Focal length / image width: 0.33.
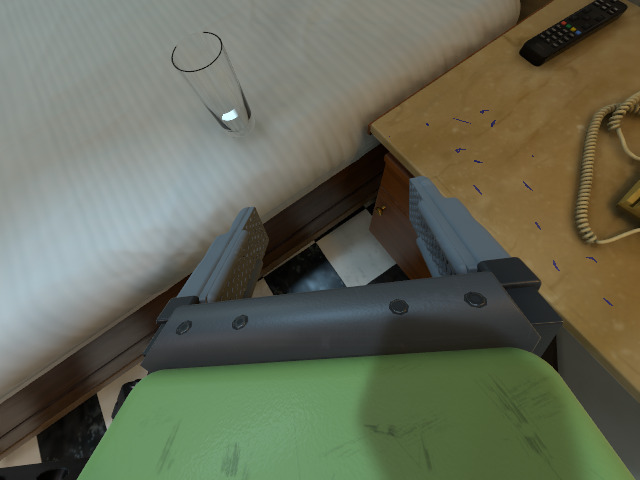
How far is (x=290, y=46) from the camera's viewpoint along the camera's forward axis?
469 millimetres

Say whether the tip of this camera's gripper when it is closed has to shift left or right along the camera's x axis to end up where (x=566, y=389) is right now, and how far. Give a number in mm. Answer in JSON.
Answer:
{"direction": "right", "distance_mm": 35}

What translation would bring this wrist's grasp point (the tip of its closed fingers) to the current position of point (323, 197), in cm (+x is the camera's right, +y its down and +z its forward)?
(0.1, -8.8, 43.9)

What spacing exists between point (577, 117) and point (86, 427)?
1526mm

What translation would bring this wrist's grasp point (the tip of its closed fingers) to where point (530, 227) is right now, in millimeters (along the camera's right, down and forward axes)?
(282, 1, 173)

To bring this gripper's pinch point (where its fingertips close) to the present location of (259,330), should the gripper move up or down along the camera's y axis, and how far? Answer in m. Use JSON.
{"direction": "down", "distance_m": 0.042}

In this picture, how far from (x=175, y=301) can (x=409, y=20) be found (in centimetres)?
61.3

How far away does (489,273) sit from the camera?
0.062 metres

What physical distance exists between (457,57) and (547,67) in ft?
0.470

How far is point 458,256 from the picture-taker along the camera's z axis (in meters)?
0.082

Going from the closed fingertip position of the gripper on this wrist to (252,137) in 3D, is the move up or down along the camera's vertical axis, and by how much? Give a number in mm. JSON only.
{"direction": "up", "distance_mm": 163}

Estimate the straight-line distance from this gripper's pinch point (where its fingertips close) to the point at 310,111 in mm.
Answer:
339

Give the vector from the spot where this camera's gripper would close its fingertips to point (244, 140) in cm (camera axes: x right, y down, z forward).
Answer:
(-14.2, -15.8, 26.6)

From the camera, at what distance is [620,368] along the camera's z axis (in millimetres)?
271

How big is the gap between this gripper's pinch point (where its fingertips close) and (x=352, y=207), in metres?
0.628

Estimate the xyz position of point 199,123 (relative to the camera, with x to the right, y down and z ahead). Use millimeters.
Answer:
(-223, -215, 437)

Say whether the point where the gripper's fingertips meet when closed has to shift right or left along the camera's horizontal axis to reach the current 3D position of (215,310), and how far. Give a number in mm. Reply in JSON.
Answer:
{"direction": "left", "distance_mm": 40}

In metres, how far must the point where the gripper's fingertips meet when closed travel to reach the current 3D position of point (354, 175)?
0.473

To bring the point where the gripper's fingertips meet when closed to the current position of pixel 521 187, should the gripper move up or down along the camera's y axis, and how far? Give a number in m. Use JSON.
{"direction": "up", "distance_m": 0.058}

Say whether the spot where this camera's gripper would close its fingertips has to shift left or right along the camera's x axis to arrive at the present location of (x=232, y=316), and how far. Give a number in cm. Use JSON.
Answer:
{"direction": "left", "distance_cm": 3.3}
